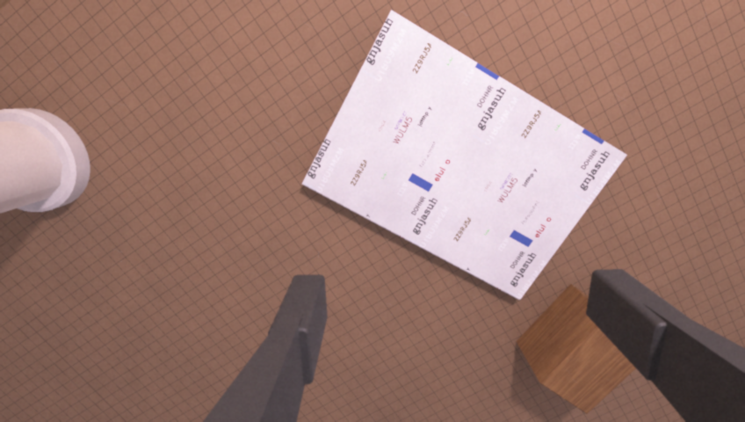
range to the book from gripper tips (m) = 0.226
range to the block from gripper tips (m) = 0.269
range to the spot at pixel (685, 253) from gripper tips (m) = 0.370
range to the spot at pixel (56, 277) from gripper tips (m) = 0.432
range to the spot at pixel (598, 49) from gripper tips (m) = 0.303
